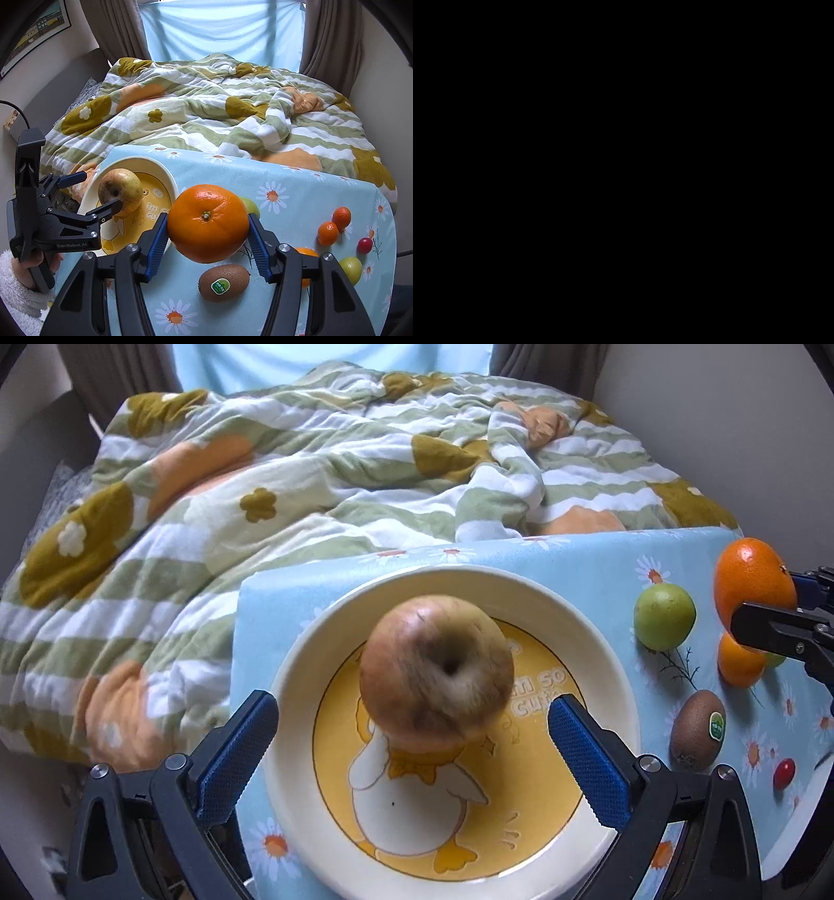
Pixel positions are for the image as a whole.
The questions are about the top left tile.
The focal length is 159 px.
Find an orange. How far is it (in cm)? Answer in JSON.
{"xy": [208, 222], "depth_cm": 9.2}
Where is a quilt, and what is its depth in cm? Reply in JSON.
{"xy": [206, 114], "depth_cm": 61.0}
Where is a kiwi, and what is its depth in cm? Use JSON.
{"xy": [224, 283], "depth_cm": 15.3}
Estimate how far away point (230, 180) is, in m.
0.259
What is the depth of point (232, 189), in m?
0.251
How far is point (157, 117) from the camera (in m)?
0.612
